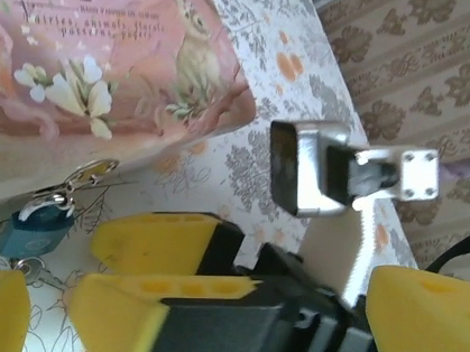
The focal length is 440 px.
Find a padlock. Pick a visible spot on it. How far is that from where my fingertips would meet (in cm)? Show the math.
Where the fingertips would meet: at (200, 287), depth ≈ 9.4 cm
Padlock: at (35, 232), depth ≈ 17.6 cm
Ahead = object depth - fingertip depth = 17.6 - 9.4 = 8.2 cm
Right of the fingertips ≈ -6.5 cm
Down from the fingertips ≈ 0.8 cm
Straight-line distance = √(ahead² + right² + down²) = √(8.2² + (-6.5)² + 0.8²) = 10.5 cm
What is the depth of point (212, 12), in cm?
24.5
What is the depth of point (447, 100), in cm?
65.6
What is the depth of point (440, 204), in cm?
65.4
